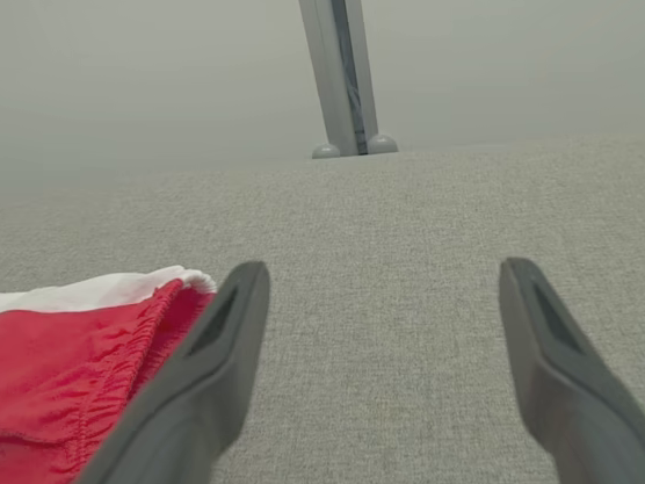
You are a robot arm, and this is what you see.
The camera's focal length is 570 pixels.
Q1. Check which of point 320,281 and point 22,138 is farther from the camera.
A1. Point 22,138.

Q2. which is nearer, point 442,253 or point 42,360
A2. Point 42,360.

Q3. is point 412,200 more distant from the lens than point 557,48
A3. No.

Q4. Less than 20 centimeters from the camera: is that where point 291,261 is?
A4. No.

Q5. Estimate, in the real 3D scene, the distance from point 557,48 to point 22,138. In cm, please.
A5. 69.5 centimeters.

